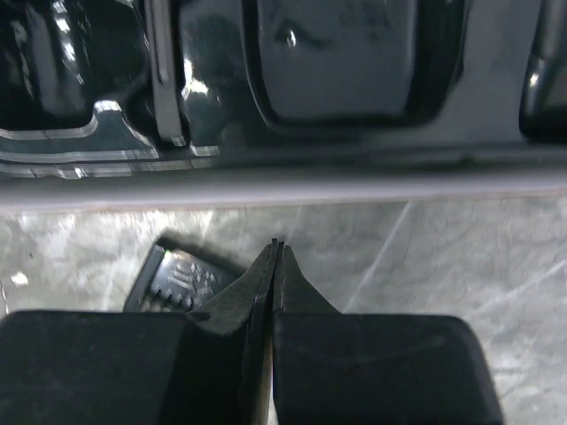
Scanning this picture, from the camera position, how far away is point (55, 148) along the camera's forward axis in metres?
0.08

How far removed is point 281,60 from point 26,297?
0.497ft

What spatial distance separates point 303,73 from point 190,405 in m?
0.08

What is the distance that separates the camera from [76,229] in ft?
0.47

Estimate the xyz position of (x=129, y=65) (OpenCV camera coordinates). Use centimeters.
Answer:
(-3.7, -3.3, 7.9)

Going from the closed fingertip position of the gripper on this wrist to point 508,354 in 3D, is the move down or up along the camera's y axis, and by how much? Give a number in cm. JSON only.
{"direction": "down", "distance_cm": 5.5}

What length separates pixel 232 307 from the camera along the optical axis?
0.08m

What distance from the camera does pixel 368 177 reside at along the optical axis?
87mm

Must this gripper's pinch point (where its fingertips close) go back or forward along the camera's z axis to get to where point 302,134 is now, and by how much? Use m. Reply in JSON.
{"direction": "back", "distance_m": 0.065}

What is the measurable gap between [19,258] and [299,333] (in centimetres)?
16.2

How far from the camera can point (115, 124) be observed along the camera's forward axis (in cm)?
8.1

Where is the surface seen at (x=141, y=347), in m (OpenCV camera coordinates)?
(-0.014, 0.013, 0.032)

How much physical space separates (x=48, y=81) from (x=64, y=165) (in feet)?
0.06

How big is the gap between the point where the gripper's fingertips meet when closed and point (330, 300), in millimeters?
35

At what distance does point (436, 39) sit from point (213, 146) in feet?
0.20

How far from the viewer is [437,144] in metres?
0.09

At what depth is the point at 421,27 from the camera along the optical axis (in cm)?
8.7

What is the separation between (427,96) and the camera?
0.287ft

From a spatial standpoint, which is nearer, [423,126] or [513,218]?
[423,126]

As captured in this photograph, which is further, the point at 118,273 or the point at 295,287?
the point at 118,273

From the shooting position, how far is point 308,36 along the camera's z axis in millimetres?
86

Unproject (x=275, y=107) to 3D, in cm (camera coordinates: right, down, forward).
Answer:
(-0.4, -2.5, 8.4)

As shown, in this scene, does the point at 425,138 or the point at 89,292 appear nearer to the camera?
the point at 425,138

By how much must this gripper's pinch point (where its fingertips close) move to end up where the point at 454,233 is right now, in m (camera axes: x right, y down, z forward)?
(0.078, -0.008, 0.004)
